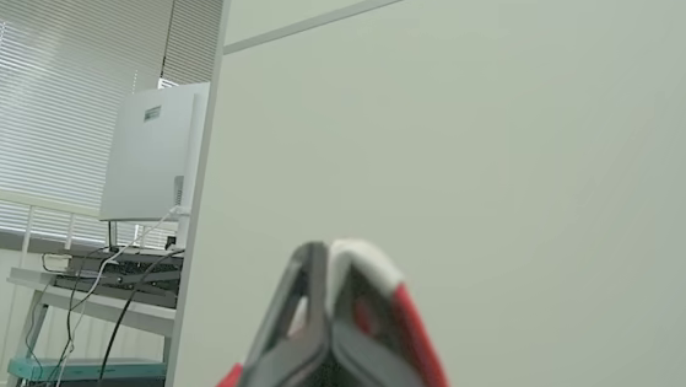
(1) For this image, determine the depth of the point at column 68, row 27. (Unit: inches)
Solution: 106.4 inches
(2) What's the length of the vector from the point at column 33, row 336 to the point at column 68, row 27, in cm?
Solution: 149.3 centimeters
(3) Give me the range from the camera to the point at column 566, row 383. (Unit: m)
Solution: 0.608 meters
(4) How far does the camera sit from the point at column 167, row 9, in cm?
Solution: 302.7 centimeters
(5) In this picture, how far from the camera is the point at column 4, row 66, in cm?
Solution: 251.2 centimeters
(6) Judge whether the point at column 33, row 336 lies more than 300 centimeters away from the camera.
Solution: Nope
